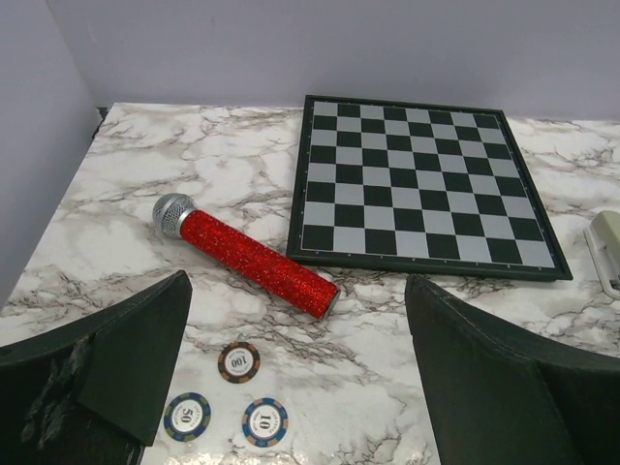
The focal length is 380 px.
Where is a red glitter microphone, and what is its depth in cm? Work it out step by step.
Position in the image: (177, 217)
Endpoints: (235, 270), (253, 239)
Span in the image = √((253 − 235)² + (270 − 239)²) = 36 px
True span ≈ 3.7 cm
Depth = focal length × true span ÷ span in the image = 380 × 3.7 ÷ 36 = 39.1 cm
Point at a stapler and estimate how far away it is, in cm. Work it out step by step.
Position in the image: (602, 234)
Endpoints: (602, 211), (602, 285)
Span in the image = 285 − 211 = 74 px
True span ≈ 9.0 cm
Depth = focal length × true span ÷ span in the image = 380 × 9.0 ÷ 74 = 46.2 cm
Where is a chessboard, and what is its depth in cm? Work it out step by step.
Position in the image: (410, 188)
Endpoints: (296, 179), (538, 198)
Span in the image = √((538 − 296)² + (198 − 179)²) = 243 px
True span ≈ 31.3 cm
Depth = focal length × true span ÷ span in the image = 380 × 31.3 ÷ 243 = 48.9 cm
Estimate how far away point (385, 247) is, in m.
0.427
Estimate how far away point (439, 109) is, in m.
0.596
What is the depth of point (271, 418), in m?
0.332
